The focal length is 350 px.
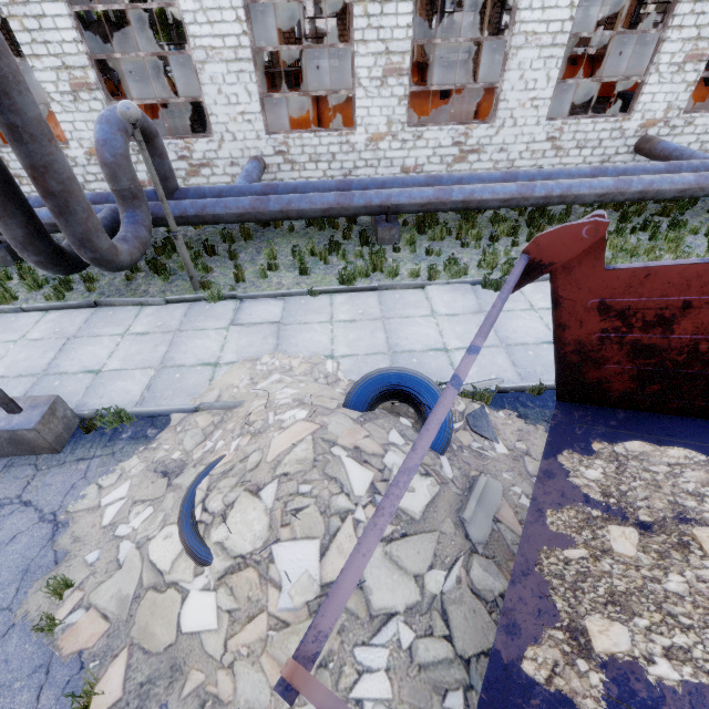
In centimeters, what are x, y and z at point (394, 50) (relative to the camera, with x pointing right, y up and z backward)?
(115, 863, -1006)

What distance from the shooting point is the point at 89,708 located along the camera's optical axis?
117 inches

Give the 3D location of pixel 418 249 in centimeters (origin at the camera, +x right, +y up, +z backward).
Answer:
(162, 266, -902)

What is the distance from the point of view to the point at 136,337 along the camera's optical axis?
6754mm

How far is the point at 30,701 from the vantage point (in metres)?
3.06

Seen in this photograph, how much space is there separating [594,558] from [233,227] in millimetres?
10886

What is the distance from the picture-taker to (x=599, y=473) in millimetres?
2736

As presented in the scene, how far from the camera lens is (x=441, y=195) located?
28.0 feet

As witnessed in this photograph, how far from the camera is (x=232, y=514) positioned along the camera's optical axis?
3287 mm

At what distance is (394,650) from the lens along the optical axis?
283 centimetres

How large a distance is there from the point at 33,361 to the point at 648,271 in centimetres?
869

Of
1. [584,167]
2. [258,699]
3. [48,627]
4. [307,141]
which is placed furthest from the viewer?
[307,141]

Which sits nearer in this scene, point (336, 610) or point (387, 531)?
point (336, 610)

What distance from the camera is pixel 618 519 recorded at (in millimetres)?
2438

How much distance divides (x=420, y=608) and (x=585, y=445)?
1.98 m

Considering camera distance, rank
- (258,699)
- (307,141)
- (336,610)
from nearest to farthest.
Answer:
1. (336,610)
2. (258,699)
3. (307,141)

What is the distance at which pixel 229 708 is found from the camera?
9.61 ft

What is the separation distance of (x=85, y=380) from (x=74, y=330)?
1.70 m

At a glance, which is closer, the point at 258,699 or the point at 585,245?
the point at 585,245

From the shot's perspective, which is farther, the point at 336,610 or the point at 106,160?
the point at 106,160

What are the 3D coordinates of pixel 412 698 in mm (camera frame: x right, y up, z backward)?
(443, -2623, -2703)

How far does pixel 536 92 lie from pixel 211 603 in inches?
575

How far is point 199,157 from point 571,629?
13963mm
